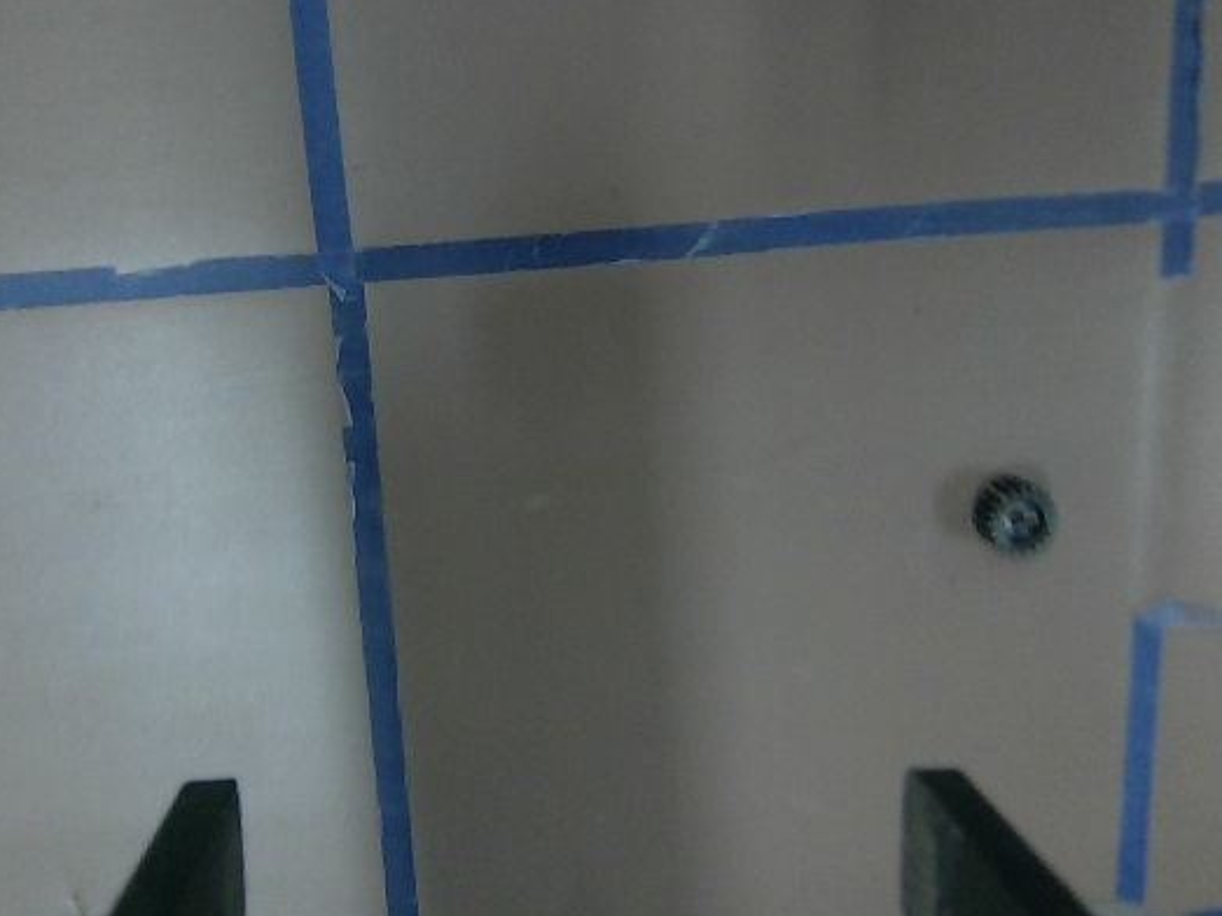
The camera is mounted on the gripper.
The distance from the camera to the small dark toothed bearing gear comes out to 33 cm.
